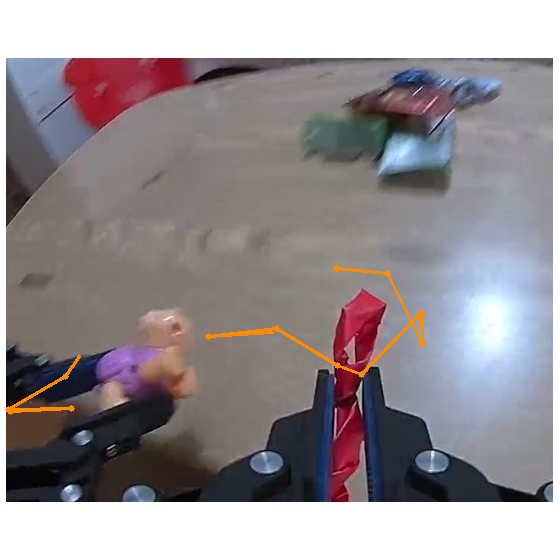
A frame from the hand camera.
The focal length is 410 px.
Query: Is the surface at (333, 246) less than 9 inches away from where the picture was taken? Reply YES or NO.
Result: NO
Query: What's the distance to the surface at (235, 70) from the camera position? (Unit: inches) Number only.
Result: 40.0
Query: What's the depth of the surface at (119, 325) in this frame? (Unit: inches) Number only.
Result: 12.2
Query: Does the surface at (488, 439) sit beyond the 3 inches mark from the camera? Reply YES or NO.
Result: YES
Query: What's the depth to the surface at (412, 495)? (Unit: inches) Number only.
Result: 2.6
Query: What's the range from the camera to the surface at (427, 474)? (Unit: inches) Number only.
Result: 2.7
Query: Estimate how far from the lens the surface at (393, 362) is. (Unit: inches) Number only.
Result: 8.6
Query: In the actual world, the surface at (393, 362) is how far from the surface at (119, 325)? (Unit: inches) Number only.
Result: 8.3
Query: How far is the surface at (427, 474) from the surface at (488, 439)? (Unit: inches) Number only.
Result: 5.3
